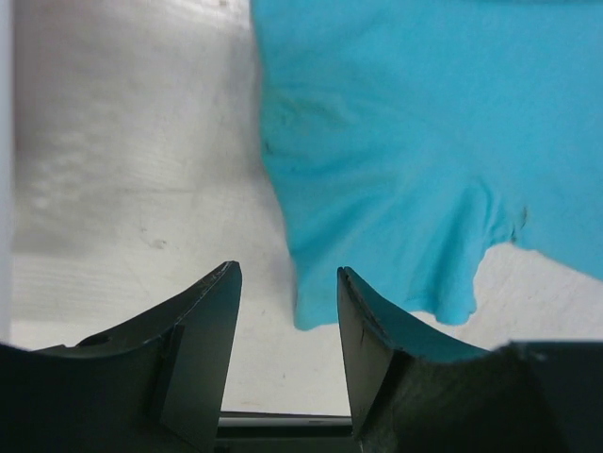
[request] How far off is the spot at (268, 58) from whoever took this picture? Report lengths in inches. Format: JSON
[reply] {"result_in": 7.2}
[request] Which is further off, the spot at (513, 220) or the spot at (370, 320)? Format: JSON
[reply] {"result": "spot at (513, 220)"}
[request] Does the spot at (48, 302) or the spot at (507, 280) sit farther from the camera? Format: JSON
[reply] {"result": "spot at (507, 280)"}
[request] How far is the spot at (151, 180) to the spot at (513, 220)? Report lengths in inches. Format: JSON
[reply] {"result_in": 9.4}
